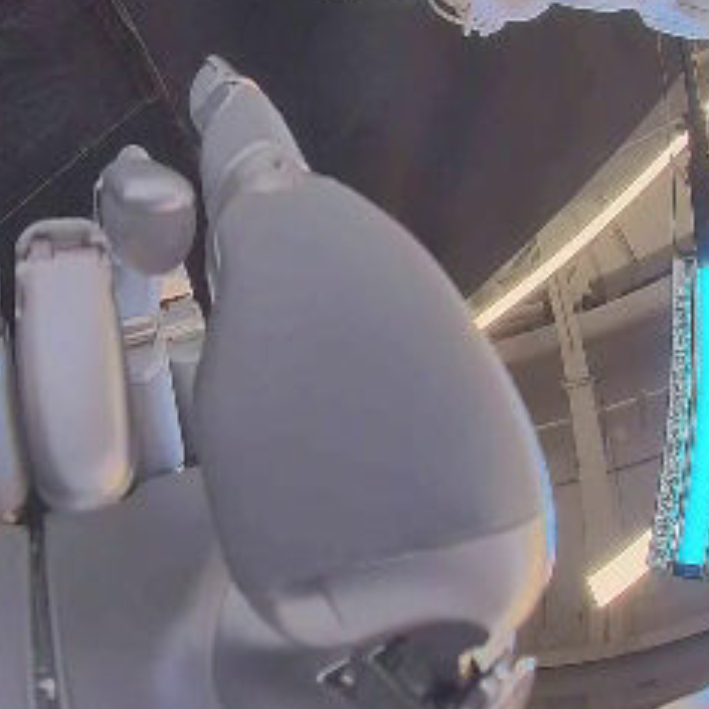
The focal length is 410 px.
- Who's closer to the camera, the point at (22, 212) or the point at (176, 128)?
- The point at (22, 212)
- Calculate the distance from the point at (22, 212) to the point at (538, 318). Answer in cm. Round it.
- ~297cm
- At what distance from the camera does the point at (61, 104) appear? Answer in cm. Round it.
- ~55cm
- Estimate how far the point at (61, 104) lies from the point at (176, 128) in the physical scene. Answer in cm. Round it.
- ~27cm
- How far back from the lens is the point at (55, 82)? Answer in cm. Round it.
- ~53cm
- is the point at (52, 61) behind the point at (34, 13) depth-wise
True or false?
- True
